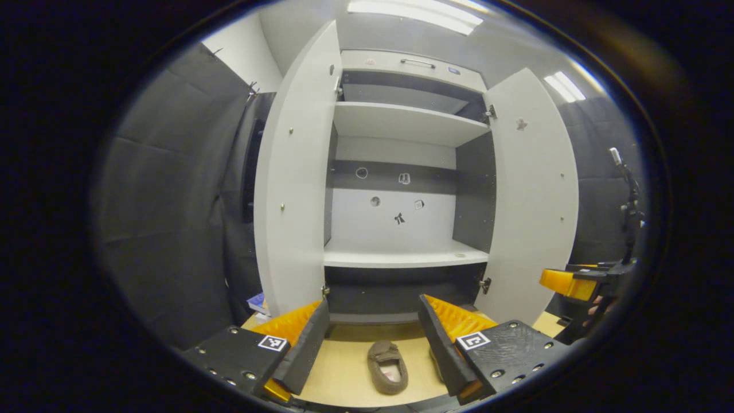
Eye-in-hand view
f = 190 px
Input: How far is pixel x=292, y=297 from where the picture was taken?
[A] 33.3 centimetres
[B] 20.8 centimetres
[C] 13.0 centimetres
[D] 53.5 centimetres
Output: B
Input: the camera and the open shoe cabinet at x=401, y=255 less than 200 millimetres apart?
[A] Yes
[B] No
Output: B
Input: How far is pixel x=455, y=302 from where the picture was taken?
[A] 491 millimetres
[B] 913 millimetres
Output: A
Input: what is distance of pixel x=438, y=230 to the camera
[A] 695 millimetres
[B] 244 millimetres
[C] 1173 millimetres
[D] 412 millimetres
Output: A
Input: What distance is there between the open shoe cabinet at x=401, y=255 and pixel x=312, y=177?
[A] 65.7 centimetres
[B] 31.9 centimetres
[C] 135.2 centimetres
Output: B
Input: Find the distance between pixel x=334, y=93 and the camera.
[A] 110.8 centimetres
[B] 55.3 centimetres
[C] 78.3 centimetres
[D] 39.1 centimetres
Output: D
